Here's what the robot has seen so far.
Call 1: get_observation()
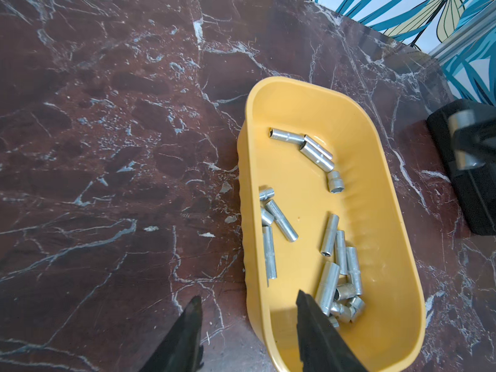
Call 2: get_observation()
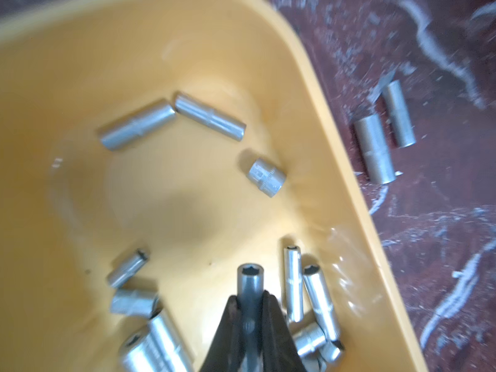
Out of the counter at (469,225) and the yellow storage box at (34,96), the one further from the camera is the counter.
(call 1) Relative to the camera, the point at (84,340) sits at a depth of 14.9cm.
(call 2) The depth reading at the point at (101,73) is 10.3cm.
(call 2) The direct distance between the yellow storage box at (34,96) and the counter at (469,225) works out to 31.3cm.
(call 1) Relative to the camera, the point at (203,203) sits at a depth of 20.8cm.
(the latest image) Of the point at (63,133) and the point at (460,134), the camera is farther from the point at (460,134).
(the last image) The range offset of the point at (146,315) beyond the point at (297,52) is 4.3cm.
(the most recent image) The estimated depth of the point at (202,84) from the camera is 14.1cm.
